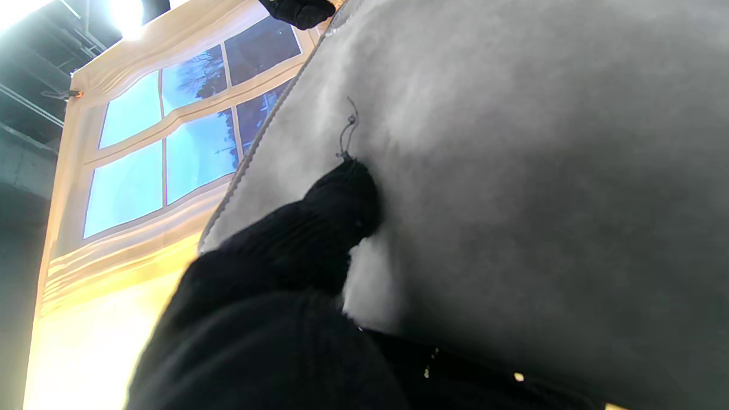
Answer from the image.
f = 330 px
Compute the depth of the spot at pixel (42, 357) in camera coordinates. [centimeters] 61.7
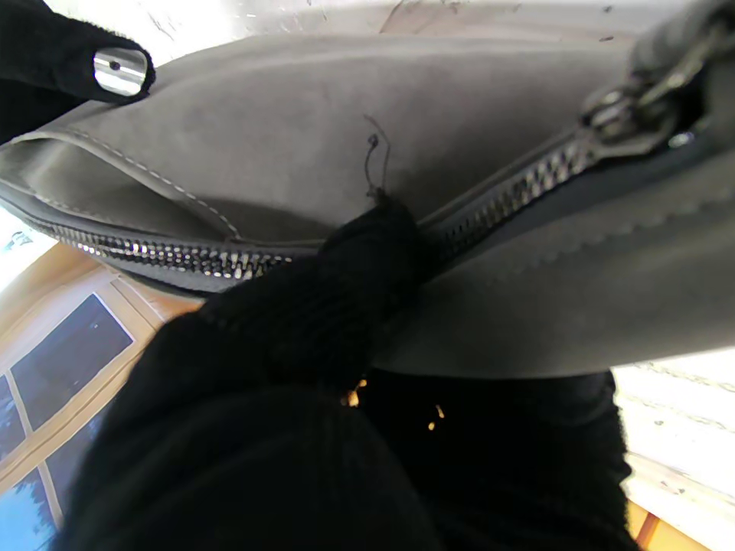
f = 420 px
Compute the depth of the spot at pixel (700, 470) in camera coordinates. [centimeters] 34.4
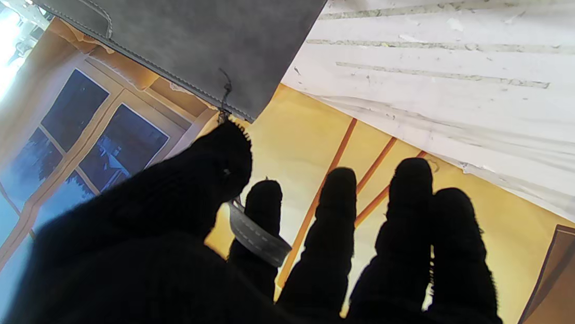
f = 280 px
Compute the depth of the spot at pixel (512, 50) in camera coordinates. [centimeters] 22.1
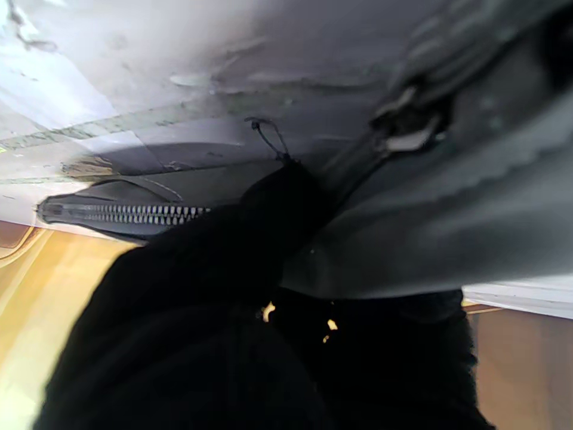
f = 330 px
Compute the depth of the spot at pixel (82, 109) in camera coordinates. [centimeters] 10.6
